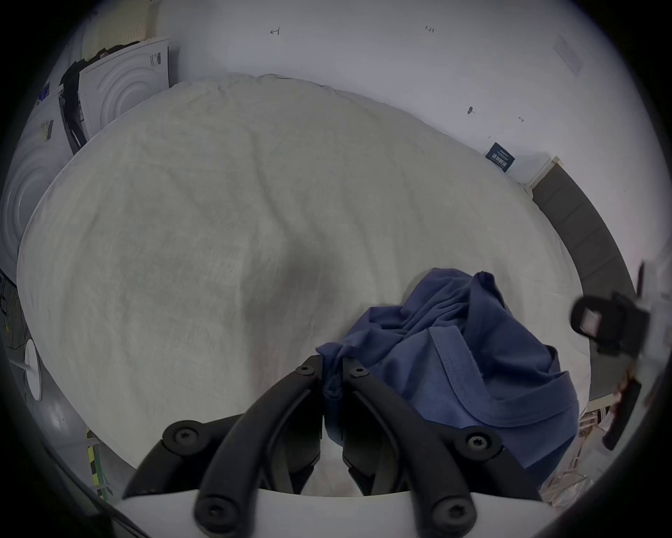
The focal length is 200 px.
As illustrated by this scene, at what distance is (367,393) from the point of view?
0.226 ft

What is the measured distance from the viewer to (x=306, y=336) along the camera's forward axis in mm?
155

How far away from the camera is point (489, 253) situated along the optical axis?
28.6cm

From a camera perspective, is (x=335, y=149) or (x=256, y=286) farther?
(x=335, y=149)

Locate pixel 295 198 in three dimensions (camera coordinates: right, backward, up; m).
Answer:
(-0.047, -0.219, 0.084)

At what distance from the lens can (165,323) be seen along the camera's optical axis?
4.91 inches

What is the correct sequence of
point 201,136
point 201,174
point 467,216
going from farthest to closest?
point 467,216 → point 201,136 → point 201,174

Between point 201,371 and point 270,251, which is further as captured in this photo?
point 270,251

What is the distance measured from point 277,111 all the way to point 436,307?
0.489 m

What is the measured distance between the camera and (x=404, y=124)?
1.735ft

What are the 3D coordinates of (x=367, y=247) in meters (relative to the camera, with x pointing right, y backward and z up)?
(0.034, -0.213, 0.025)

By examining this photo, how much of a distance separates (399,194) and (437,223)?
0.239 feet

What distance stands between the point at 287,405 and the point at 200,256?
0.160 meters

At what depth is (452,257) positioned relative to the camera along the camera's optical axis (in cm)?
24.7

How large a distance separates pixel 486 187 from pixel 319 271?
0.597 meters

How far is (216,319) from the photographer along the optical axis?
5.53 inches

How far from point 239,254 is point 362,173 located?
217mm

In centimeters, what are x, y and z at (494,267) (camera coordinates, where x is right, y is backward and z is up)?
(27.0, -27.2, 0.4)

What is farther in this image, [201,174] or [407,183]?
[407,183]

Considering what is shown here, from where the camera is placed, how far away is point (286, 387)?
0.072 m

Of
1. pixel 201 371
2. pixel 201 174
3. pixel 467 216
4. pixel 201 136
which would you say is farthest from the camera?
pixel 467 216

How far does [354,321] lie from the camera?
171 mm

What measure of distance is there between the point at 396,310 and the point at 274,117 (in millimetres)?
426
